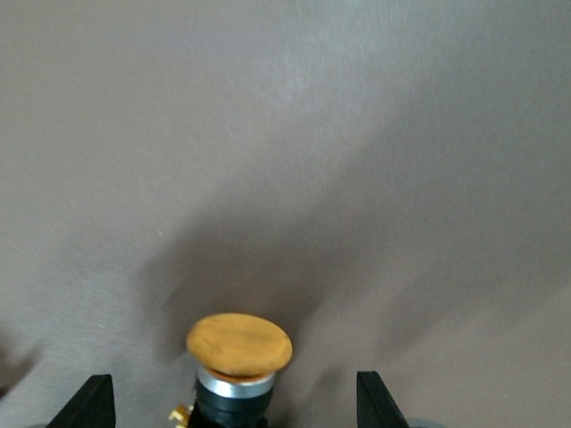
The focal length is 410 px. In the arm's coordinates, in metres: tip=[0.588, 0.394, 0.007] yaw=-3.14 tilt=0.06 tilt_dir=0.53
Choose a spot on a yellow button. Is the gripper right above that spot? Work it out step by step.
Yellow button: at (237, 345)
Going straight down, the gripper lands at: (235, 380)
Gap right in the picture ≈ 0.003 m
Gap up in the picture ≈ 0.022 m
Picture right, in the arm's axes = (cos(yaw), sin(yaw)) = (cos(-3.14), sin(-3.14)) = (-1.000, -0.002)
Picture up, in the arm's axes = (-sin(yaw), cos(yaw)) = (0.002, -1.000)
Move = gap right × picture right + gap up × picture up = 0.003 × (-1.000, -0.002) + 0.022 × (0.002, -1.000) = (-0.003, -0.022) m
Target = tip + move = (0.588, 0.394) + (-0.003, -0.022) = (0.585, 0.372) m
Length of the move = √((-0.003)² + (-0.022)²) = 0.022 m
Lined up (within 0.02 m)? 0.022 ≥ 0.02, so no
